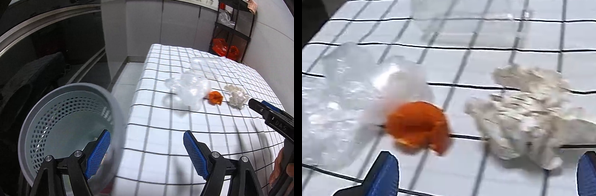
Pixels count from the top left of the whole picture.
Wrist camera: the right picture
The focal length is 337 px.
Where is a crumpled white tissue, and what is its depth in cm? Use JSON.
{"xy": [532, 121], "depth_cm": 17.0}
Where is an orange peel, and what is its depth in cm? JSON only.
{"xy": [418, 127], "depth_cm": 20.7}
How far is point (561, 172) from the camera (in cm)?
18.8
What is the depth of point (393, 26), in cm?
33.6
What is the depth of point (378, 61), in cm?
29.2
